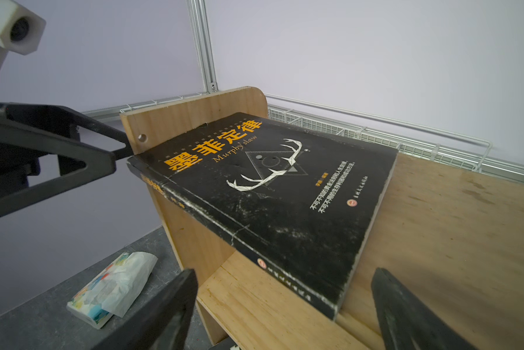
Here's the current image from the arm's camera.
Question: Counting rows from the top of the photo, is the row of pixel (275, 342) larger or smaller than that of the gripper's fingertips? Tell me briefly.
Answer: The row number is larger for pixel (275, 342).

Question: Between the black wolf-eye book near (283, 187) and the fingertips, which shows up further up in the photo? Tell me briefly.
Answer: In the photo, the black wolf-eye book near (283, 187) appears further up.

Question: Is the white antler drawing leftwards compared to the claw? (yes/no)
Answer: Yes.

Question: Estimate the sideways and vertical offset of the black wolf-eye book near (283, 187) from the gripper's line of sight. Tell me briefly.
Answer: Just 0.2 centimeters to the right and 0.8 centimeters up.

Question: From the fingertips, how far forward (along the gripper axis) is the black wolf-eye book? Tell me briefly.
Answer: Close to 6.6 centimeters.

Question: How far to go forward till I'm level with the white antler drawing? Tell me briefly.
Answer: 6.7 centimeters more.

